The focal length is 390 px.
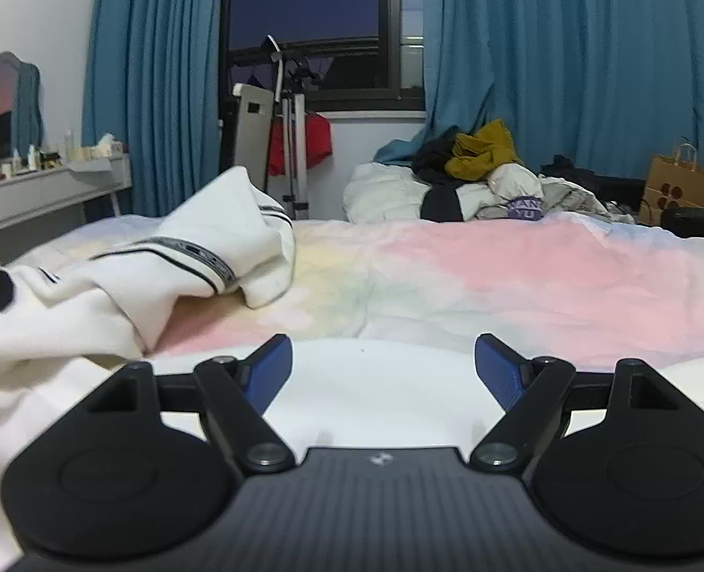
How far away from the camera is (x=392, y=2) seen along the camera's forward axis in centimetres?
143.7

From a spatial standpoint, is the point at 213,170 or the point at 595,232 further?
the point at 213,170

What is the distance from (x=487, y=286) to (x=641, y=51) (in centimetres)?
165.6

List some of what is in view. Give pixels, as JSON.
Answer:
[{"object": "window", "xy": [314, 0]}]

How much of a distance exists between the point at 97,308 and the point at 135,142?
5.988 ft

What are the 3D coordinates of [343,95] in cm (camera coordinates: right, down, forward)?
(-4.9, -84.1, 159.6)

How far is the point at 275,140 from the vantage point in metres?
1.423

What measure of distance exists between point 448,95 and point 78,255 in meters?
1.345

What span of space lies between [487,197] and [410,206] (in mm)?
232

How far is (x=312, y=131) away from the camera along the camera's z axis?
1.501 meters

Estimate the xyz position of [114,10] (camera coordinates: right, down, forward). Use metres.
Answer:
(-1.335, -1.410, 1.419)

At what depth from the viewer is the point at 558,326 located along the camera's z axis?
358 mm

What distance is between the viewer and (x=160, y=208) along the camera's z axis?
70.14 inches

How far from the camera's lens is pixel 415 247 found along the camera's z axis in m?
0.517

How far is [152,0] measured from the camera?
138.2 centimetres

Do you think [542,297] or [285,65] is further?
[285,65]

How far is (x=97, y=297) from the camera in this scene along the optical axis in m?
0.270

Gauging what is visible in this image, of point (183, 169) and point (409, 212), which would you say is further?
point (183, 169)
